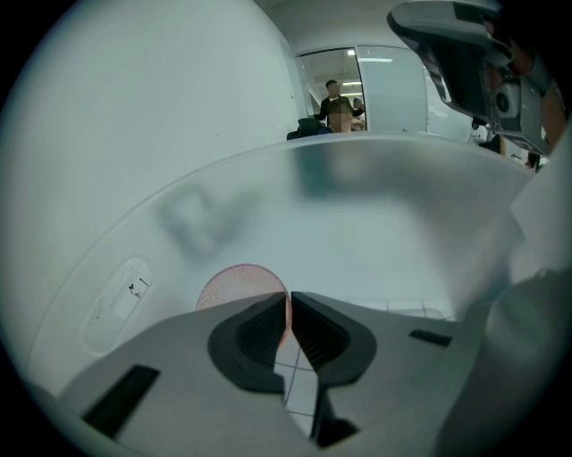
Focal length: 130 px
How far into the scene is the spot at pixel <298, 334>, counting from the camera (millimeters)? Roughly is fine. Digits only. 91
Which object lies further away from the lens, the spot at pixel <283, 131> or the spot at pixel <219, 142>? spot at pixel <283, 131>
Is the spot at pixel <315, 306> in front of the spot at pixel <185, 146>, as seen from the camera? Write 1 for yes and 0 for no. 1
Less than 200 mm from the camera: is that where the spot at pixel <198, 147> is? Write 1 for yes and 0 for no. 0
How far back from the lens is the spot at pixel <255, 146> (millimeters)? Roughly is fine. Digits only. 604
